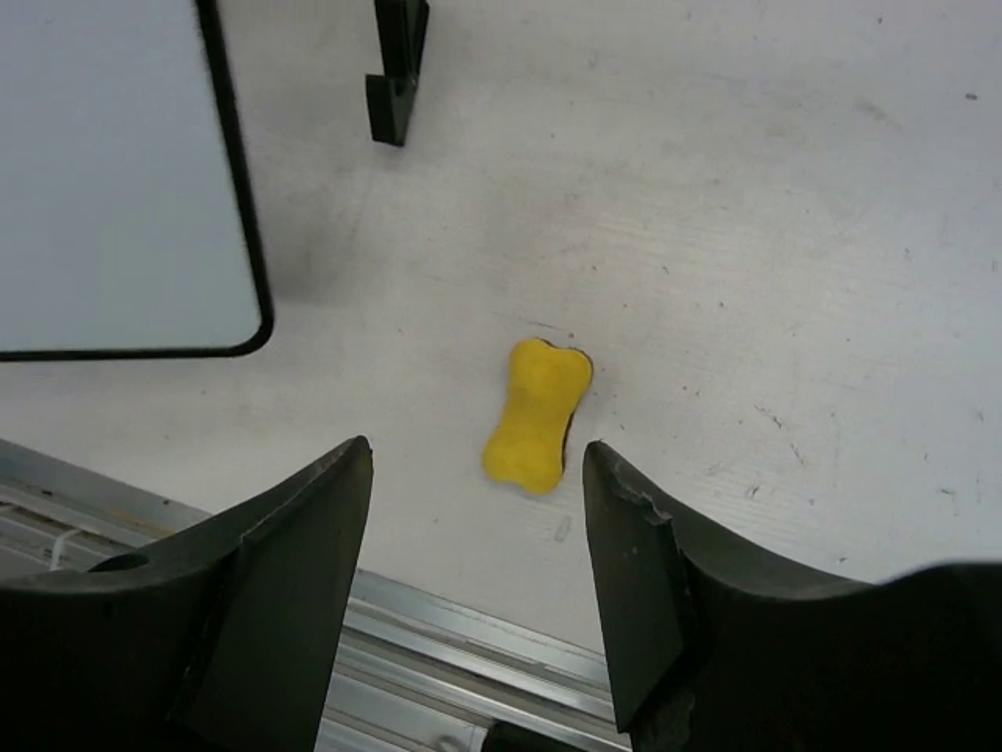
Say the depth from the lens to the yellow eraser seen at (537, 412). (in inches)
11.7 in, roughly.
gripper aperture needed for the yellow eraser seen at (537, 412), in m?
Best guess: 0.034 m.
